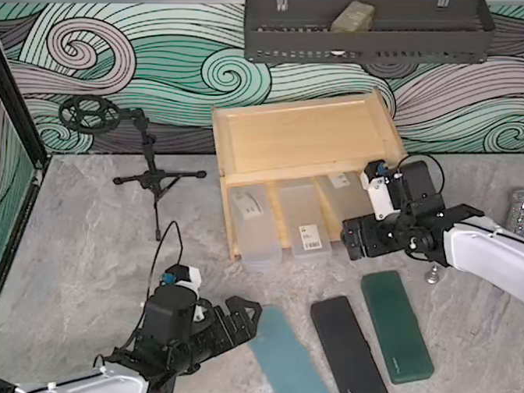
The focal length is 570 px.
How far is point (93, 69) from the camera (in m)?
1.12
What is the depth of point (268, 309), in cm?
99.5
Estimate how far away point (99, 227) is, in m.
1.12
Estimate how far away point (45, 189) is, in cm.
118.8
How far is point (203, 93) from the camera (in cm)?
116.8
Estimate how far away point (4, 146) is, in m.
1.16
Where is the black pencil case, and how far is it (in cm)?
(362, 386), 89.1 cm
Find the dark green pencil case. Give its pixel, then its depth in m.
(405, 345), 0.947 m
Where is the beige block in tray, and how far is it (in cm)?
(355, 16), 92.8 cm
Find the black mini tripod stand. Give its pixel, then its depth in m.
(85, 113), 0.950 m
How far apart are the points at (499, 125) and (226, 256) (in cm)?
65.5
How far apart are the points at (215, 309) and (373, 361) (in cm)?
28.2
